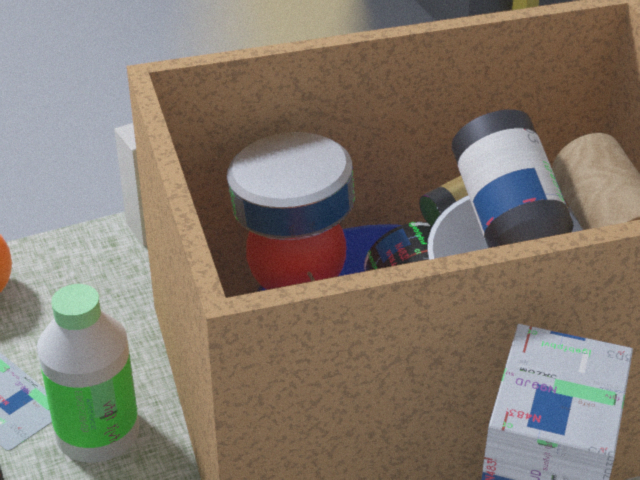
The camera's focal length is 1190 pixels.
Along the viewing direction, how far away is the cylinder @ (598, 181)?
74.4 cm or so.
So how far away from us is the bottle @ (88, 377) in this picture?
The depth is 76.9 cm.
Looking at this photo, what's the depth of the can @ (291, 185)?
The can @ (291, 185) sits about 78.5 cm away.
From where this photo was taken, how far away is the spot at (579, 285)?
The camera is 67.5 cm from the spot at (579, 285).
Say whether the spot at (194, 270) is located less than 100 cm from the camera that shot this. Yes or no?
yes
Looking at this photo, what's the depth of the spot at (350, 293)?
62.8 cm from the camera.
